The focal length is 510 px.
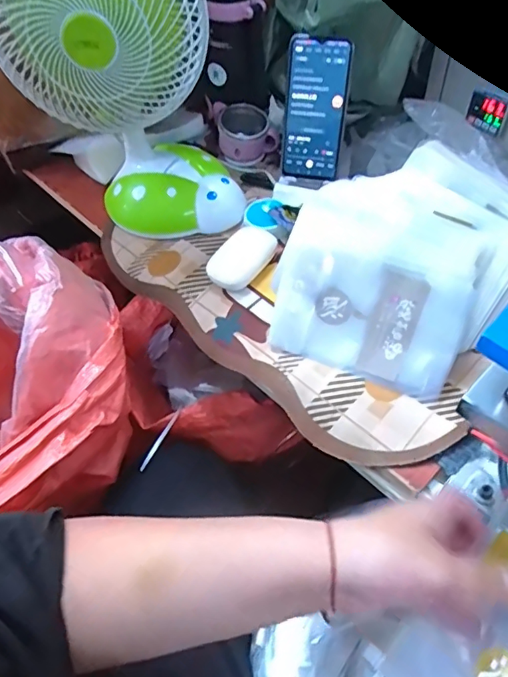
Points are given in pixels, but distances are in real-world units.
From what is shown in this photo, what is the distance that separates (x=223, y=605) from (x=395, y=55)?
0.566 metres

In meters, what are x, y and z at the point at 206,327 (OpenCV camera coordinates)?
(-0.054, -0.012, 0.580)

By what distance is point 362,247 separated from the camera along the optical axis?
0.501m

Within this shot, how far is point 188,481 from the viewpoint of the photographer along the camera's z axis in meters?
0.788

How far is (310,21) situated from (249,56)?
0.168 meters

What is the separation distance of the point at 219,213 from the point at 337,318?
0.226m

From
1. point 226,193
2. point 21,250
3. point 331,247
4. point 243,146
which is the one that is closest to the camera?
point 331,247

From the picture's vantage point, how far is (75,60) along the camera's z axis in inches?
19.19

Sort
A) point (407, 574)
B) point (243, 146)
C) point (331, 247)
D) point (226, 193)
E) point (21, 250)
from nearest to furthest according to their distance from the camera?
point (407, 574)
point (331, 247)
point (21, 250)
point (226, 193)
point (243, 146)

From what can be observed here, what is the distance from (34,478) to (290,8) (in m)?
0.678

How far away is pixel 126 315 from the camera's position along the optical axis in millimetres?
695

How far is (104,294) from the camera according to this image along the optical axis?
0.578 meters

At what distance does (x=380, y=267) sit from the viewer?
0.500 metres

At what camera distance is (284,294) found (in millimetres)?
533

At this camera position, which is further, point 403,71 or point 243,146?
point 243,146

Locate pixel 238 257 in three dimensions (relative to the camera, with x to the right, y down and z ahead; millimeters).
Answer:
(-18, -96, 606)

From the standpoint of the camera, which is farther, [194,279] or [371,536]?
[194,279]

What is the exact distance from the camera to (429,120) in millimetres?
579

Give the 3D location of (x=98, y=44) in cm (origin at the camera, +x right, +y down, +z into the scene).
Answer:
(-14.6, -27.5, 48.0)

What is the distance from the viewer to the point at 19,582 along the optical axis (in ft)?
1.010

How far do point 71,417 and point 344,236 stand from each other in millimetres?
323

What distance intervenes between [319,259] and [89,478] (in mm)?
342
